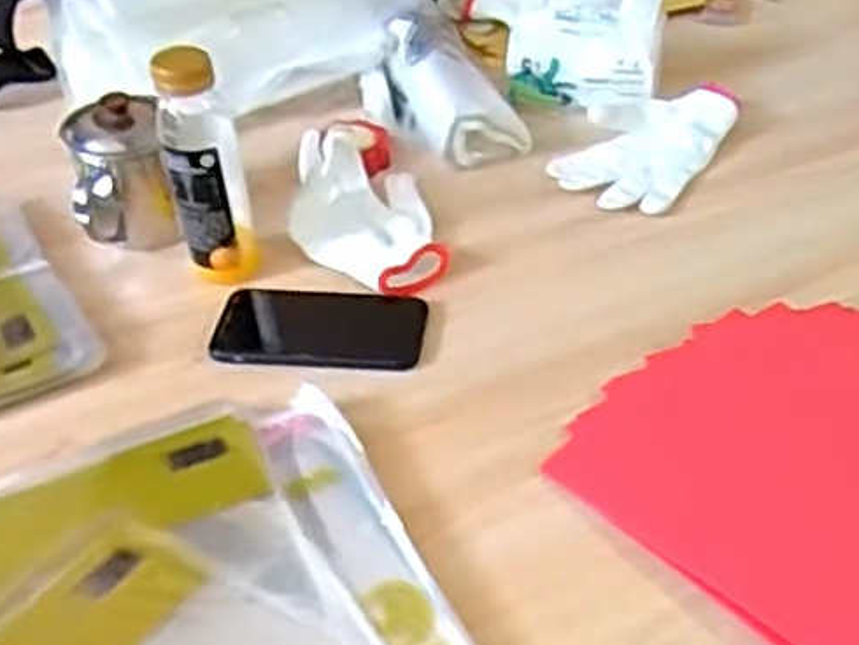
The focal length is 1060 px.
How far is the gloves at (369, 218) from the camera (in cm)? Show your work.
Edge pixels: (369, 121), (369, 288)
Real size ≈ 13.8 cm
Size in the image = 288 - 121 = 167 px
Depth = focal length · real size / size in the image = 1060 · 13.8 / 167 = 87.6 cm
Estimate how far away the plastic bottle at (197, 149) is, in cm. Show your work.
Edge pixels: (179, 44), (225, 283)
Real size ≈ 17.7 cm
Size in the image = √((225 - 179)² + (283 - 44)²) = 243 px
Depth = focal length · real size / size in the image = 1060 · 17.7 / 243 = 77.2 cm
